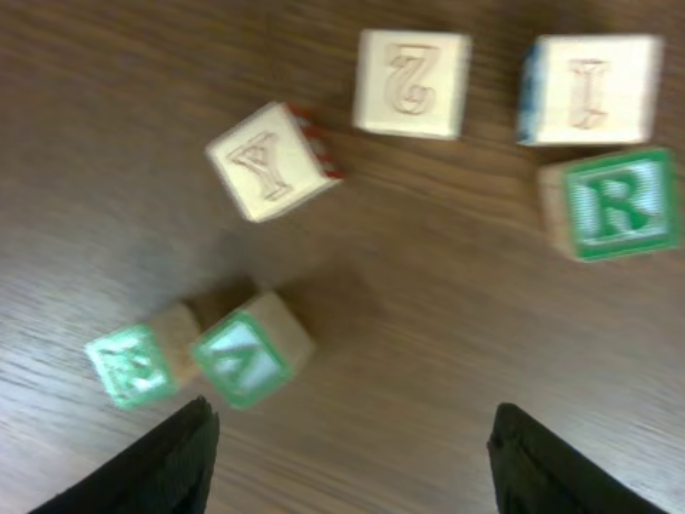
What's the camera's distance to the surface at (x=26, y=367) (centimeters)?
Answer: 23.3
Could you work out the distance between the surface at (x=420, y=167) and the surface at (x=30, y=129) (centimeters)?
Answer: 17.4
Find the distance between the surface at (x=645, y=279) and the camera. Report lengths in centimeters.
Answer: 16.8
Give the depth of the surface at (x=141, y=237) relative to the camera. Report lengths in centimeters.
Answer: 20.7
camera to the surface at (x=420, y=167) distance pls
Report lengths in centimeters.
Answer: 17.7
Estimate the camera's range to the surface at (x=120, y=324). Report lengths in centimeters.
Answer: 21.7
